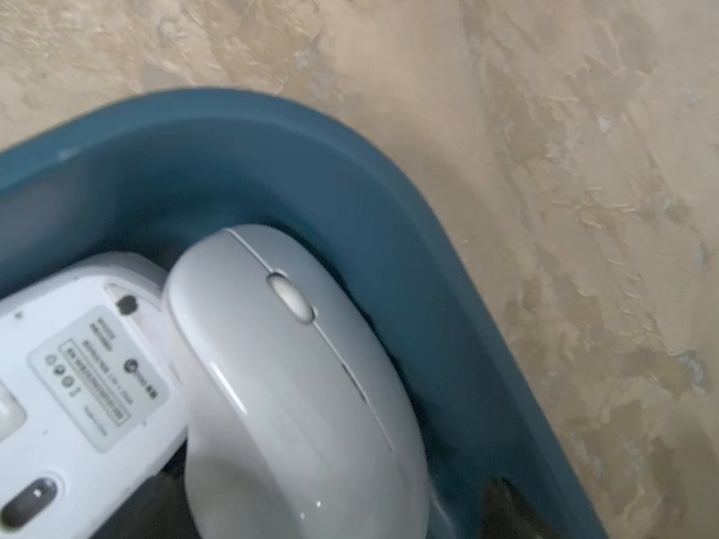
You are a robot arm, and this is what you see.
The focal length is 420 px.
more distant: pixel 335,346 or pixel 695,95	Pixel 695,95
depth of pixel 699,491	20.6 cm
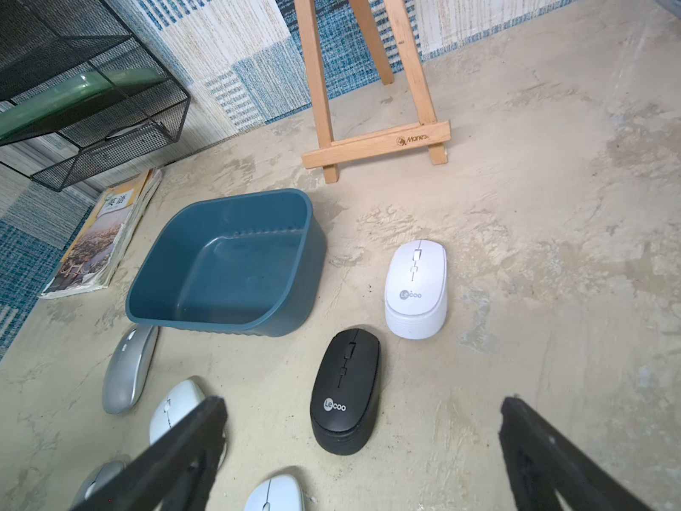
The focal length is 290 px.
more distant: pixel 503,427 or pixel 461,91	Pixel 461,91
depth of pixel 265,138	58.0 cm
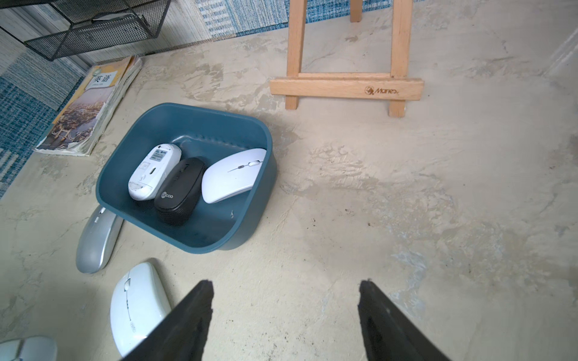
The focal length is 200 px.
more distant: pixel 326,213 or pixel 117,166	Pixel 117,166
depth of pixel 231,173	28.2 cm
